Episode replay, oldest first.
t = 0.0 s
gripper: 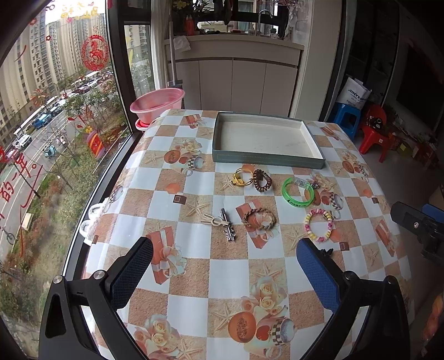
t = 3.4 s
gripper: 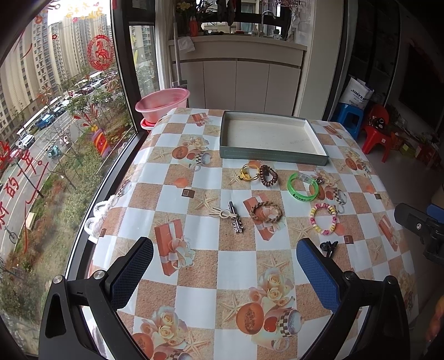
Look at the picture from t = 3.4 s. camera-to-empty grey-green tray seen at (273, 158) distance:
16.2 in
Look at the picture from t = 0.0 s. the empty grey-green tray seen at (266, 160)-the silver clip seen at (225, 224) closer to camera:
the silver clip
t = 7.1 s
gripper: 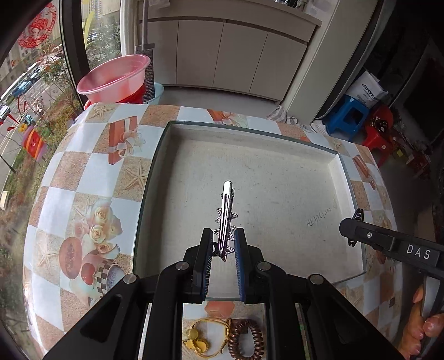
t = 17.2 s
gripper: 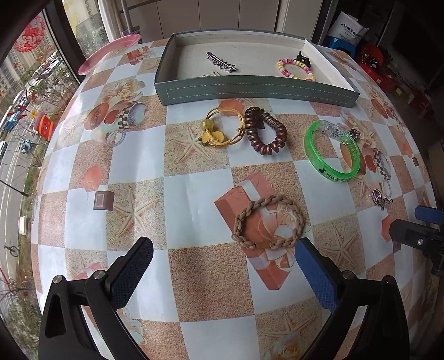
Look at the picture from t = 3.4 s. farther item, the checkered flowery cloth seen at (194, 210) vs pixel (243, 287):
the checkered flowery cloth seen at (194, 210)
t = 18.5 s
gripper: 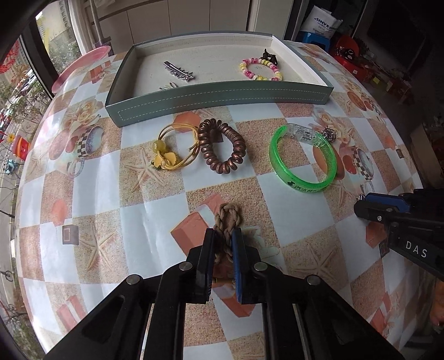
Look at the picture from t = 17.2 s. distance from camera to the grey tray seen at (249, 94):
7.3 in
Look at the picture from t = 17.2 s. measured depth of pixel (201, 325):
4.3 in
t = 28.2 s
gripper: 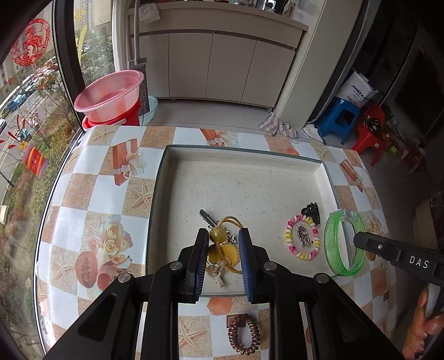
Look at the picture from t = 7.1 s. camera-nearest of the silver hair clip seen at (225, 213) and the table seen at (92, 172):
the silver hair clip
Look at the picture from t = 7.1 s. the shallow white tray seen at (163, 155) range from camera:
8.3 in
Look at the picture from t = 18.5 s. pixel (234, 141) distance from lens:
5.6 in
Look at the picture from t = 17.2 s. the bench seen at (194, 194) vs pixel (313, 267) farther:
the bench seen at (194, 194)
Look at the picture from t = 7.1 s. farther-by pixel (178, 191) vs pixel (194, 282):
5.6 in
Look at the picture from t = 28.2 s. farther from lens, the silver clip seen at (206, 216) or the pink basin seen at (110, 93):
the pink basin
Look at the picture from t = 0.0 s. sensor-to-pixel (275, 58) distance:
43.0 in
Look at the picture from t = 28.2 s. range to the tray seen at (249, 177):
11.2 in
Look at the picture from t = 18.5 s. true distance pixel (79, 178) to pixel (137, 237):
3.9 in
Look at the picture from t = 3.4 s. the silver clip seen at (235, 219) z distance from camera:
12.1 in
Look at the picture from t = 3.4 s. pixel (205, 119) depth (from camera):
21.5 in
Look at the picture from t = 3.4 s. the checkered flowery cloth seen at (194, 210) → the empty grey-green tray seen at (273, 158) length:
9.2 in
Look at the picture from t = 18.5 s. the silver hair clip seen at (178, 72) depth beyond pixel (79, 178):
2.3 in
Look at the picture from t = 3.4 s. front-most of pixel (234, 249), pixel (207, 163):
pixel (234, 249)
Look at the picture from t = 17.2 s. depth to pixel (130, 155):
6.3 in
